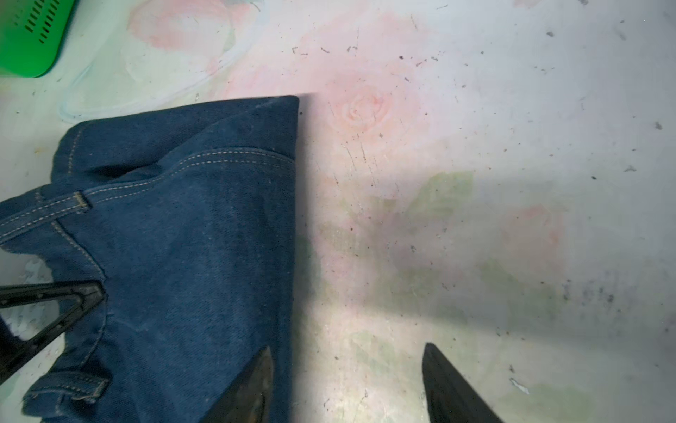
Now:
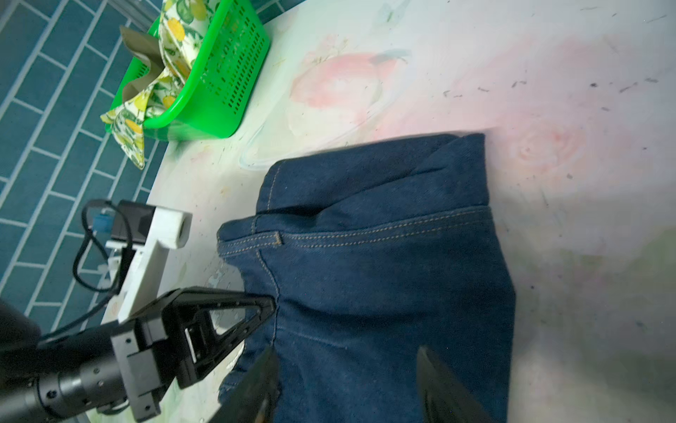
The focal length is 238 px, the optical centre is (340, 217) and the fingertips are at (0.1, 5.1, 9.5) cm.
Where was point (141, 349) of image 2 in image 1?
out of view
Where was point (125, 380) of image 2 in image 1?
out of view
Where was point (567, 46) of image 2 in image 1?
[386, 19]
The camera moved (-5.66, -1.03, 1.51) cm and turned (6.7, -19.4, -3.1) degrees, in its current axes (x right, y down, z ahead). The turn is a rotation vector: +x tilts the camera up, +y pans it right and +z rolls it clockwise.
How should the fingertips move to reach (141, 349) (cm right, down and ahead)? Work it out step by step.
Same point in image 1: out of view, so can't triangulate
Estimated depth ≈ 15.5 cm
Right of the camera ≈ -13.1 cm
Down from the camera ≈ 8.0 cm
Offset = (right, down, depth) − fingertips = (-13.1, 8.0, 15.5) − (0.1, 5.1, 9.5) = (-13.2, 2.9, 6.0) cm
If I closed now, would that point be between the fingertips? no
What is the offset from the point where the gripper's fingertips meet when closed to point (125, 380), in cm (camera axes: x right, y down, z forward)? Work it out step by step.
Same point in image 1: out of view, so can't triangulate
Estimated depth ≈ 15.2 cm
Right of the camera ≈ -13.9 cm
Down from the camera ≈ 9.7 cm
Offset = (right, down, depth) − fingertips = (-13.9, 9.7, 15.2) − (0.1, 5.1, 9.5) = (-14.0, 4.6, 5.7) cm
If I closed now, would that point be between the fingertips? no
